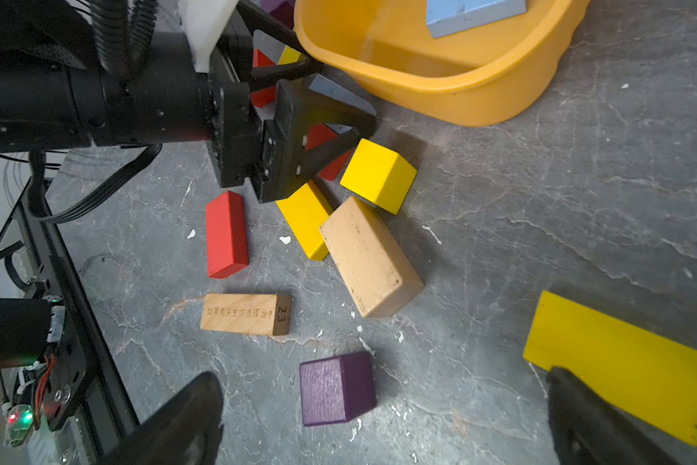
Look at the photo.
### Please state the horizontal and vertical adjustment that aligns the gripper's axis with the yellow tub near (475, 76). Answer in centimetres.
3.7 centimetres right and 6.7 centimetres up

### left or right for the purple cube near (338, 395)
left

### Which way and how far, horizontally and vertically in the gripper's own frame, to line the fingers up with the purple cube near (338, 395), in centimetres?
2.3 centimetres left and 7.2 centimetres down

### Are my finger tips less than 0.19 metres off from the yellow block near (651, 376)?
yes

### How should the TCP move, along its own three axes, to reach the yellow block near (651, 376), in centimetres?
10.2 centimetres right, 2.7 centimetres down and 2.4 centimetres forward

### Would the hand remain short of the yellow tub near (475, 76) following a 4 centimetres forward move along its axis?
yes

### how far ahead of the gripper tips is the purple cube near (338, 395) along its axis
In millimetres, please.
~46 millimetres

